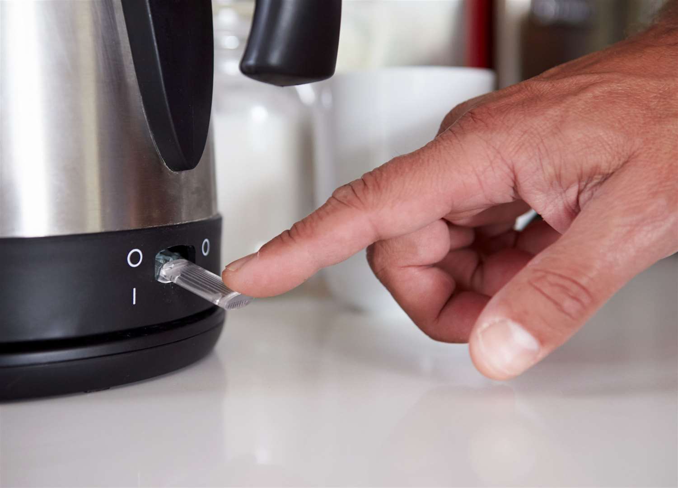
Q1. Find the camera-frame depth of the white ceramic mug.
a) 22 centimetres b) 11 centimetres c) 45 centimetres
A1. c

